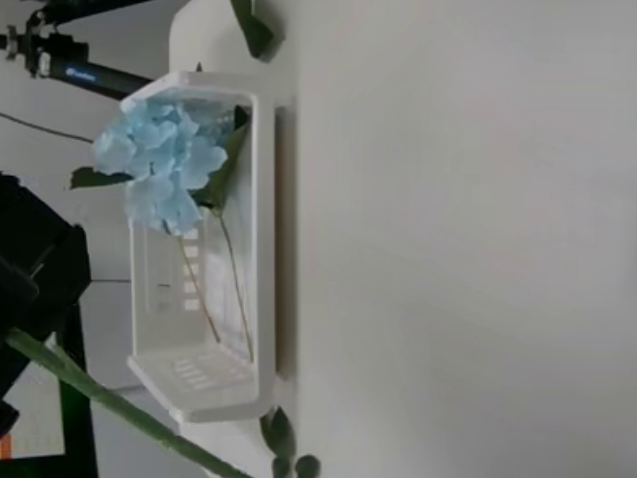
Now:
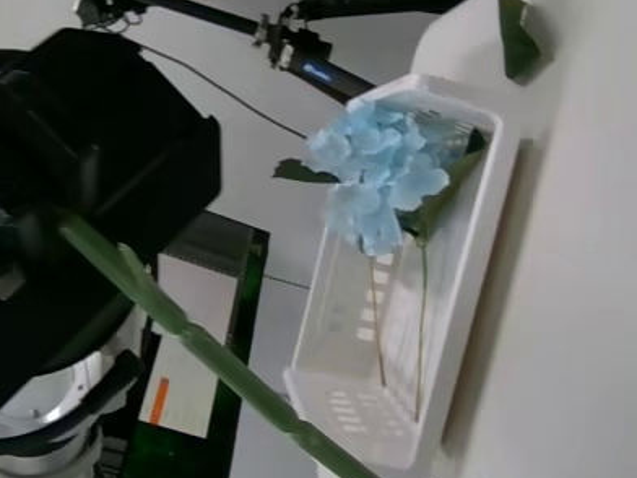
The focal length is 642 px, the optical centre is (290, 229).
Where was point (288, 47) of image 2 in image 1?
[44, 55]
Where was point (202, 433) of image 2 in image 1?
[60, 450]
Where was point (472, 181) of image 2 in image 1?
[245, 151]
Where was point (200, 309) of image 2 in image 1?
hidden
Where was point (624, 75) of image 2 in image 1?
[336, 47]
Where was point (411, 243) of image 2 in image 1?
[209, 214]
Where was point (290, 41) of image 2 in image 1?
[44, 49]
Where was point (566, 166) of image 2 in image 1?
[313, 125]
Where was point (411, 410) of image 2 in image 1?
[246, 354]
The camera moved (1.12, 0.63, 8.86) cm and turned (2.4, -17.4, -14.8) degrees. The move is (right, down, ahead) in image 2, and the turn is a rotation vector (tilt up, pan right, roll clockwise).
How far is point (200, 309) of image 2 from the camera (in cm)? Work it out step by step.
Match in image 1: hidden, so can't triangulate
Estimated depth ≈ 207.6 cm
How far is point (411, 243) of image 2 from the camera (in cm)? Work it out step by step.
Match in image 1: (209, 214)
Lens distortion: small
Without the rotation = (209, 214) rotated by (-2.4, 17.4, 14.8) degrees = (407, 246)
Disparity in x = 407 − 411 = -4 px, too small to triangulate
Estimated depth ≈ 78.0 cm
